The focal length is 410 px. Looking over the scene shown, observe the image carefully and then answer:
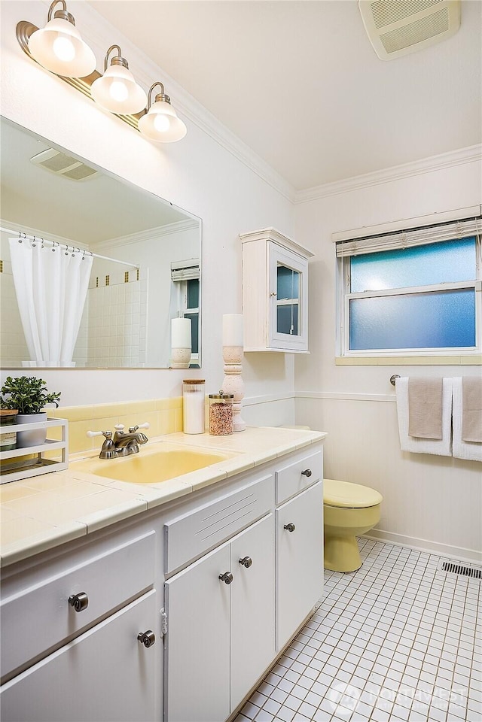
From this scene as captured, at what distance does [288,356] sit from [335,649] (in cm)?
179

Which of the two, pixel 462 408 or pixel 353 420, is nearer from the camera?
pixel 462 408

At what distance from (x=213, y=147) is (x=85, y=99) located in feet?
2.81

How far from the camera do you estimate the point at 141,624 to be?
0.91 metres

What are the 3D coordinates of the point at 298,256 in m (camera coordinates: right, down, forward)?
(0.37, -0.68, 2.65)

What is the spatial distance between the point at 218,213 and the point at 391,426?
1.70 metres

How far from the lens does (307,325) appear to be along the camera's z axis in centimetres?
283

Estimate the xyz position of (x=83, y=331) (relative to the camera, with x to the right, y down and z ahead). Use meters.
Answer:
(-0.56, -0.11, 1.46)

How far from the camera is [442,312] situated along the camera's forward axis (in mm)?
2570

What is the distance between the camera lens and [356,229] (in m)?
2.79

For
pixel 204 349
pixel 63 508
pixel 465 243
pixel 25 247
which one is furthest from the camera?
pixel 465 243

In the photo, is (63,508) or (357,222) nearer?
(63,508)

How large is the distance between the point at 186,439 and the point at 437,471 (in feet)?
5.45

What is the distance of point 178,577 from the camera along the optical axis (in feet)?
3.34

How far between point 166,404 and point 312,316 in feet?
5.04

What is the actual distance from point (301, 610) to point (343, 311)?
191 cm

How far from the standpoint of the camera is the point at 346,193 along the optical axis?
285 cm

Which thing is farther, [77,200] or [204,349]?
[204,349]

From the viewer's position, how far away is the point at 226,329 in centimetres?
203

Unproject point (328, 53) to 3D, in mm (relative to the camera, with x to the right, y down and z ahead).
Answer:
(364, -1277, 1693)

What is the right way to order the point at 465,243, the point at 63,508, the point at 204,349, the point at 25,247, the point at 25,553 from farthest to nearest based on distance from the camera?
the point at 465,243 → the point at 204,349 → the point at 25,247 → the point at 63,508 → the point at 25,553

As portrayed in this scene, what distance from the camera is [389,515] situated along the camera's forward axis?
104 inches

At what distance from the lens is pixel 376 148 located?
2410mm
